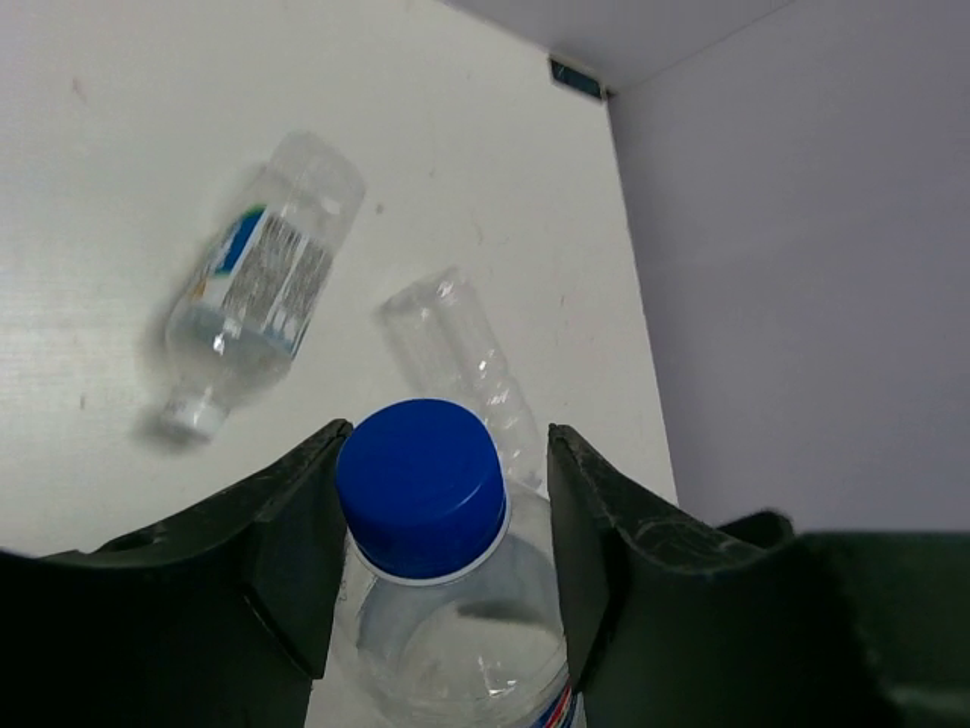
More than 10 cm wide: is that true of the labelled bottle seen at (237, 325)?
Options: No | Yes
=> No
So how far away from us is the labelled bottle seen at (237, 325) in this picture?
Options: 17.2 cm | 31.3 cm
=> 31.3 cm
